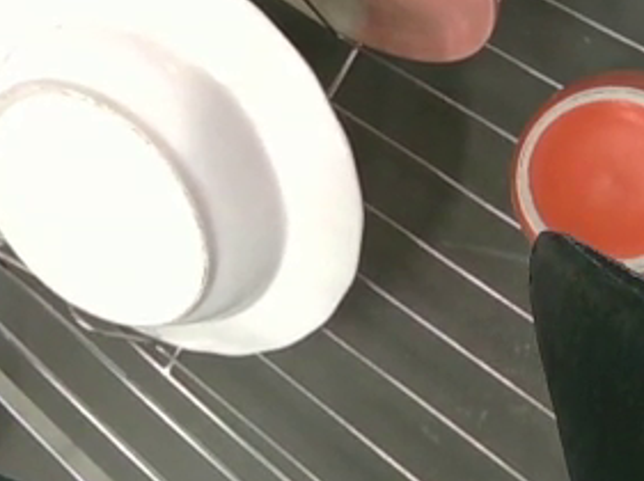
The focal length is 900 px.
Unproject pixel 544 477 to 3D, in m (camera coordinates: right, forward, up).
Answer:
(0.097, 0.414, -0.103)

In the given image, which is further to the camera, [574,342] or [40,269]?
[40,269]

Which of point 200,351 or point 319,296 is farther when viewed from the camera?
point 200,351

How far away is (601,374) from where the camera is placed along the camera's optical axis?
12.2 centimetres

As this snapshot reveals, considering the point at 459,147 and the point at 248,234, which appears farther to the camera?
the point at 459,147

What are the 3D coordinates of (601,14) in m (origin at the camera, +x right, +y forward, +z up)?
(0.125, 0.396, 0.101)

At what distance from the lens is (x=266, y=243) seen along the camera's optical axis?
35.9 centimetres

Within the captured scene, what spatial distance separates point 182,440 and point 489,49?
0.257 metres

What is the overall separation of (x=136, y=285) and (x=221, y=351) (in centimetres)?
7.9

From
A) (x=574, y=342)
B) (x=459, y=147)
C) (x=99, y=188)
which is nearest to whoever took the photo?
(x=574, y=342)

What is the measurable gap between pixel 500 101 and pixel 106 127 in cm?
18.5

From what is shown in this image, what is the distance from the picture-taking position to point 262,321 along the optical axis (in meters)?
0.401

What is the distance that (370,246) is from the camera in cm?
44.2

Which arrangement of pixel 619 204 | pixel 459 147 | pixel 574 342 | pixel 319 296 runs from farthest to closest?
pixel 459 147 > pixel 319 296 > pixel 619 204 > pixel 574 342

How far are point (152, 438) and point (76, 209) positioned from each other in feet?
0.588

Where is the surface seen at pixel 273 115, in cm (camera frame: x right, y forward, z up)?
(-1.8, 33.3, 4.7)

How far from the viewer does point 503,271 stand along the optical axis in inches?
16.44

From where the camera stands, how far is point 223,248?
34.8 centimetres

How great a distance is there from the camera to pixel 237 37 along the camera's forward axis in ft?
1.066

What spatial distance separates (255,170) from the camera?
13.39 inches

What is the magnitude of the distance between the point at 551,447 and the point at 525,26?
18.9 centimetres

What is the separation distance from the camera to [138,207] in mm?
343

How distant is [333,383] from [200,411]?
3.08 inches
